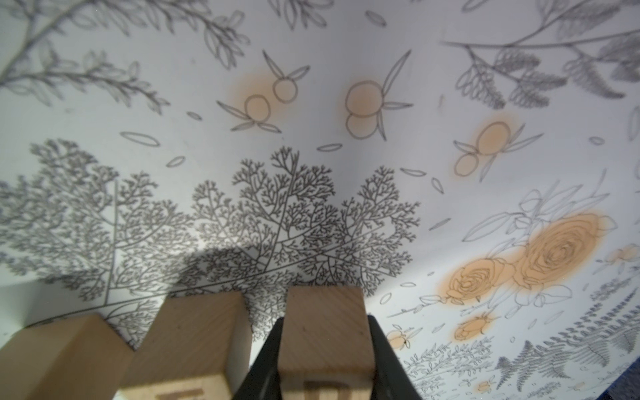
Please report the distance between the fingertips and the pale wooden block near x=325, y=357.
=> Roughly 2.7 cm
